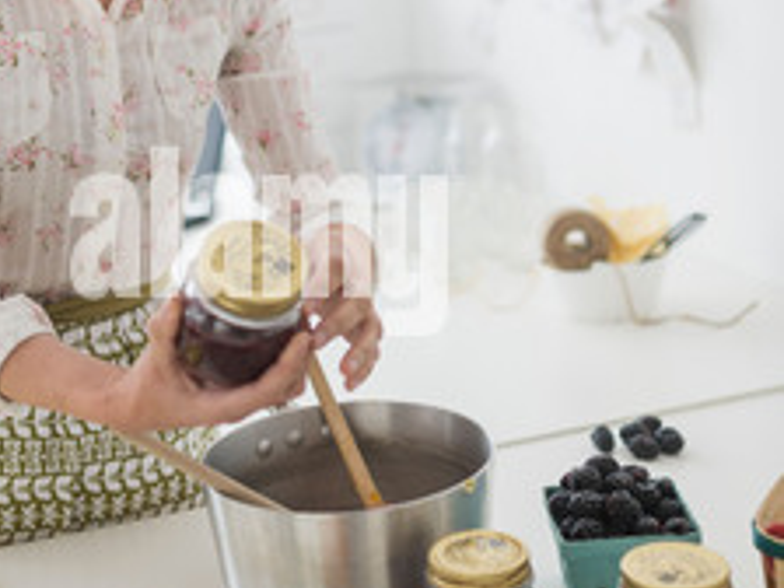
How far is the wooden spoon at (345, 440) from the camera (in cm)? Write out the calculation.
Edges: (310, 362), (376, 508)
Physical size across the view ≈ 12.4 cm
Apparent size = √((376 - 310)² + (508 - 362)²) = 160 px
Focal length ≈ 1530 px
Depth = focal length · physical size / apparent size = 1530 · 12.4 / 160 = 118.6 cm
